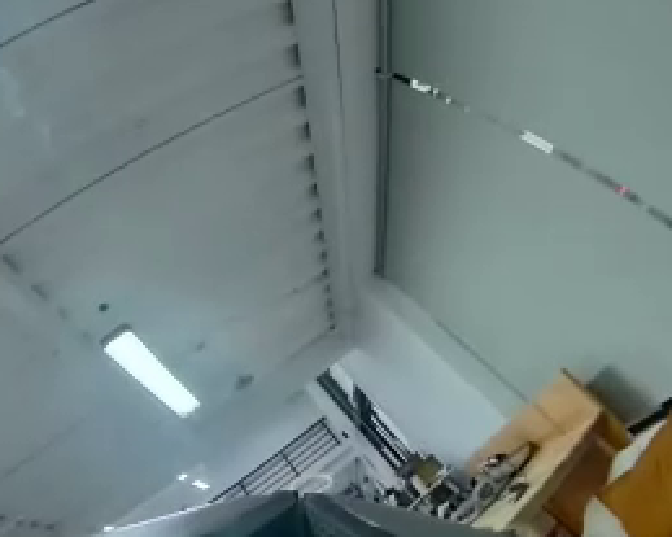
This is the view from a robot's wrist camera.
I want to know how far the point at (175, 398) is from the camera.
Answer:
253 cm.
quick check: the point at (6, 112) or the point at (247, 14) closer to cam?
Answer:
The point at (6, 112).
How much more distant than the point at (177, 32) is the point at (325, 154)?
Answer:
90 cm.
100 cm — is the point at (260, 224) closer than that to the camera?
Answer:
No.
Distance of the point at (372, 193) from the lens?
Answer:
275 cm.
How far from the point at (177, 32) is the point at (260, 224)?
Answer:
132 cm.
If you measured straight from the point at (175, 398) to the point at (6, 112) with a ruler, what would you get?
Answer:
205 cm.
